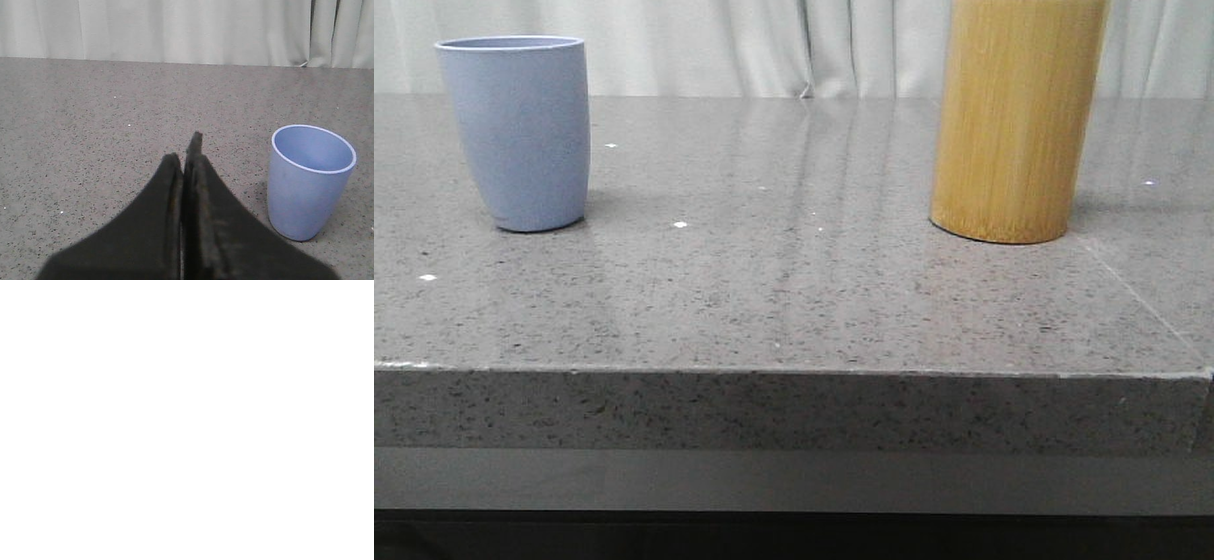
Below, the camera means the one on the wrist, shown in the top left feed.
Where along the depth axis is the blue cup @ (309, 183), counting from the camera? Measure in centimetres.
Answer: ~30.1 cm
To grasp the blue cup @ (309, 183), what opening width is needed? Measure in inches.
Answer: ~2.8 in
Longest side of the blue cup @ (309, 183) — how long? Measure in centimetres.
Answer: ~12.1 cm
